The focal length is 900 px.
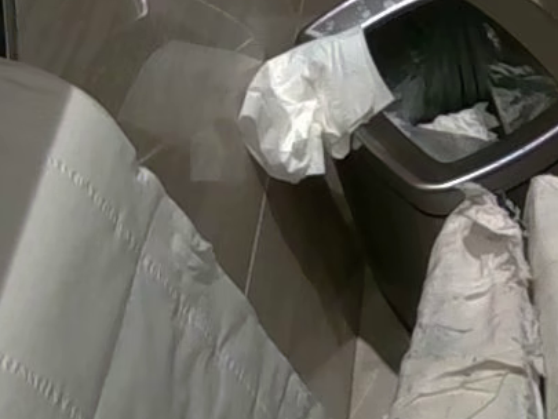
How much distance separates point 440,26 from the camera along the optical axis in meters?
0.76

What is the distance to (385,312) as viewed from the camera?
2.946 feet

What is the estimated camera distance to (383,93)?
626 millimetres

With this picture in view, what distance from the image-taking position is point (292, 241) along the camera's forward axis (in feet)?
2.38

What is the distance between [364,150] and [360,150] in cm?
1.2

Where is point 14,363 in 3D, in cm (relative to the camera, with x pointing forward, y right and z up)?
(21.0, -5.8, -3.5)

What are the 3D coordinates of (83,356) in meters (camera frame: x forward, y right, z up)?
(0.233, -0.047, -0.037)

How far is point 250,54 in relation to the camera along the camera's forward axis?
2.150 feet

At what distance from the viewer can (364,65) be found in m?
0.64

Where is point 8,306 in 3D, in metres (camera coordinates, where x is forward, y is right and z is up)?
(0.213, -0.059, -0.022)

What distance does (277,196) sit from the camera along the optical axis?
69.4cm

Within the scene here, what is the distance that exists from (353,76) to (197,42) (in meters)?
0.13

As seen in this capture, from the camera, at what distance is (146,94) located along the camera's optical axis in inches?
19.31

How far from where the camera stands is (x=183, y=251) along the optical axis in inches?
11.16
